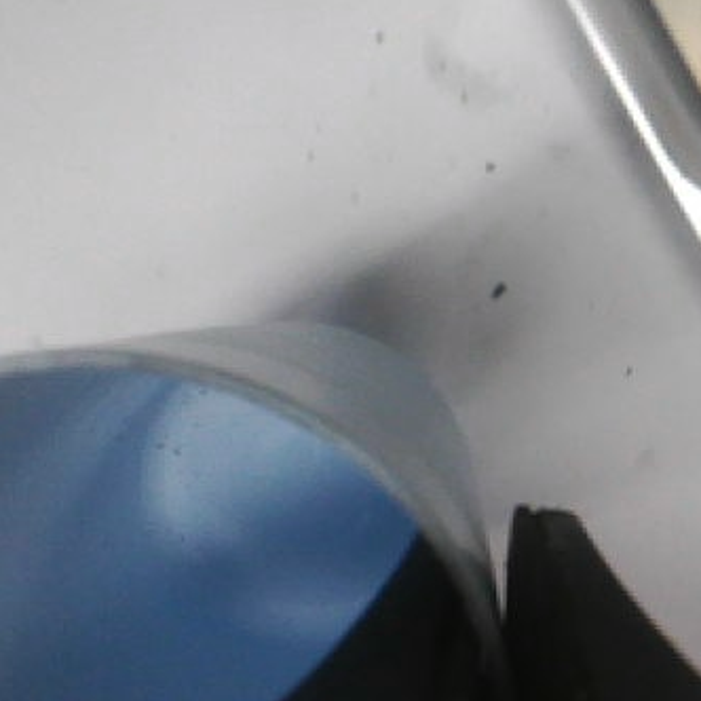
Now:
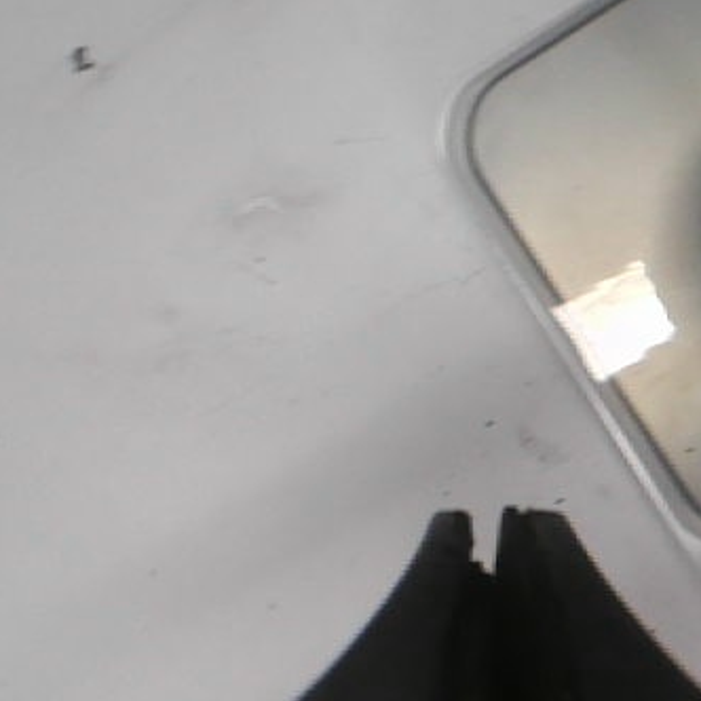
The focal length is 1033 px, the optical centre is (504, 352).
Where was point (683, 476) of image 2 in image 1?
[690, 60]
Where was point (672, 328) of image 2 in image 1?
out of view
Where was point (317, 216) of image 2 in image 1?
out of view
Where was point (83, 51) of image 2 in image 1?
out of view
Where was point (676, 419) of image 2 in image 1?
out of view
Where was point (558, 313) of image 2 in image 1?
out of view
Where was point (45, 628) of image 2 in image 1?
out of view
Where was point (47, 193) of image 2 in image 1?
out of view
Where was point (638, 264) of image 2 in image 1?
out of view
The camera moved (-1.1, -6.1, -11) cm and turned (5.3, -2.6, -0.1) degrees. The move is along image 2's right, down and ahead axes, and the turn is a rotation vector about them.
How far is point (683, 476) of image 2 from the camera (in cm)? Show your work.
Same point in image 1: (690, 60)
Lens distortion: small
With the camera's turn undone = (690, 60) rotated by (-5.3, 2.6, 0.1) degrees = (735, 159)
Parallax in y = 159 - 476 = -317 px
Pixels from centre = 159 - 352 = -193 px
Depth = (focal length * move down - pixels from centre * move ahead) / parallax = (1033 * (-6.1) - (-193) * (-11)) / (-317) = (-6301.3 - 2123) / (-317) = -8424.3 / (-317) = 26.6 cm
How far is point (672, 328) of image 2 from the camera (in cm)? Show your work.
Same point in image 1: out of view, so can't triangulate
Estimated depth ≈ 26.7 cm
